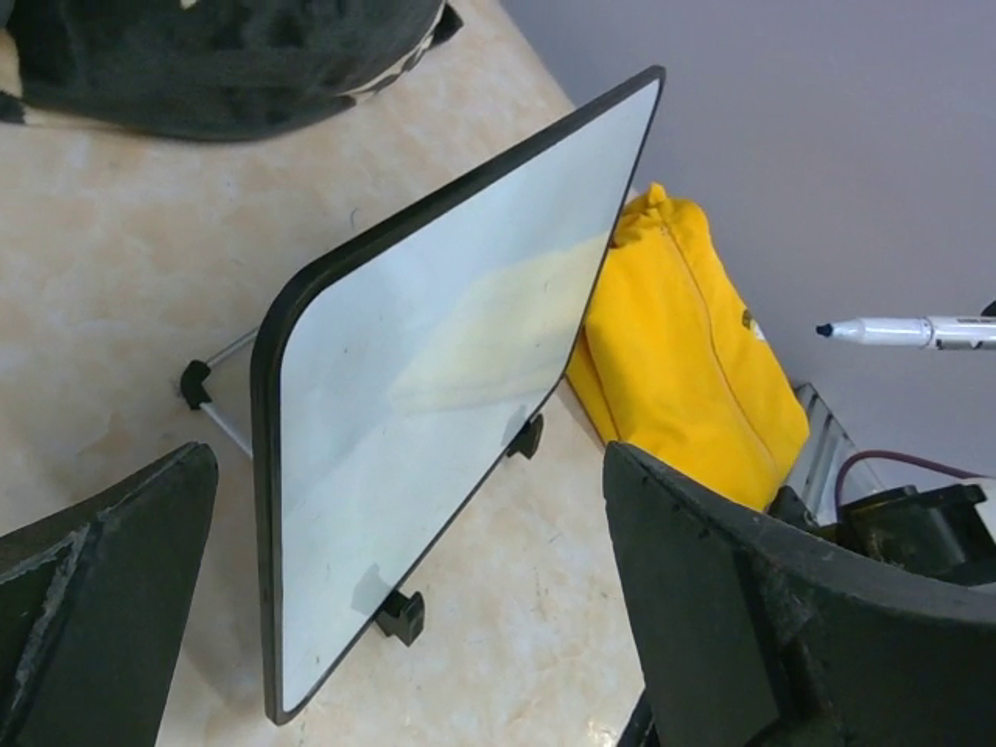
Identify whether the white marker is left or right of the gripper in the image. Right.
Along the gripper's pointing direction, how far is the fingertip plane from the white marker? 51 mm.
